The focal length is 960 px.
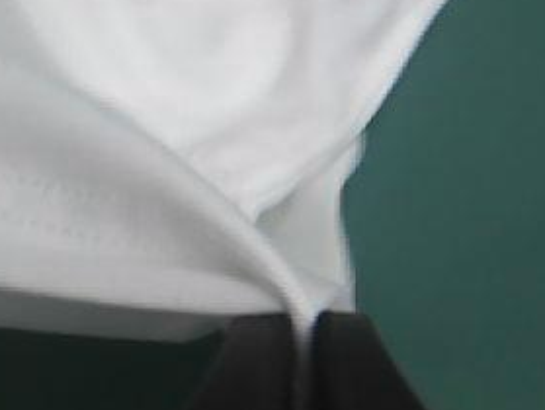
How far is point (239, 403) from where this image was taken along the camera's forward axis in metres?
0.096

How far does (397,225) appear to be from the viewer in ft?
1.273

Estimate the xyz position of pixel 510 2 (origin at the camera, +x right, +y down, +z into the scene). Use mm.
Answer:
(106, -90, 423)

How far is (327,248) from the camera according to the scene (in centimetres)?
37.5

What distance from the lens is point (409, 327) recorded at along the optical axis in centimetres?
37.8

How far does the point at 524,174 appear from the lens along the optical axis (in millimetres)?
402

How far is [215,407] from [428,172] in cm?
31.0

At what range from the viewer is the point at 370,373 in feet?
0.336

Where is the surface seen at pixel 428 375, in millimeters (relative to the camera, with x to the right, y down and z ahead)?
(60, 65, 374)

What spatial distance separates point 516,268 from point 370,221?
0.204 ft

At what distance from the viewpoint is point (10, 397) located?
35.0 centimetres

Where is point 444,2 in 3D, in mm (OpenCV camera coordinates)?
(76, -89, 418)

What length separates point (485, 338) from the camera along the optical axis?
38.2cm

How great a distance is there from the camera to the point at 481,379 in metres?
0.377
